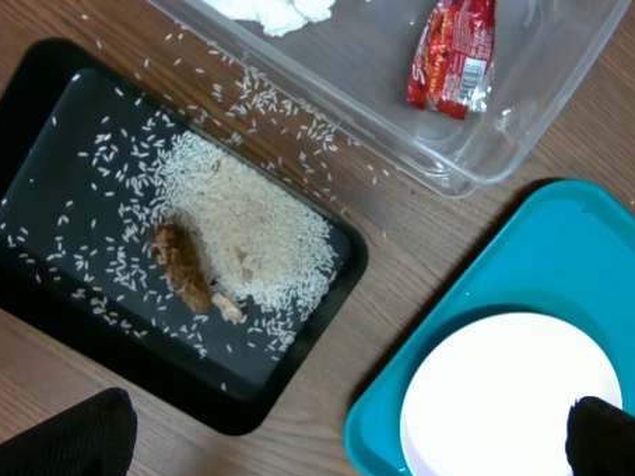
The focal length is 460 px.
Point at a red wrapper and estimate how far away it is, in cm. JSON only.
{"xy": [453, 56], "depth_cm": 32.1}
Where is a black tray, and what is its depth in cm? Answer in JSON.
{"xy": [24, 174], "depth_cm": 34.0}
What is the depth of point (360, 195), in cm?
36.0
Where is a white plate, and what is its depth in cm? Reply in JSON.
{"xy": [500, 382], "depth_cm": 38.7}
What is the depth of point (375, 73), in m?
0.346
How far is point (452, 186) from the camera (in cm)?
36.3
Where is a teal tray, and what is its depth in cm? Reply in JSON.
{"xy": [574, 265], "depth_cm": 37.8}
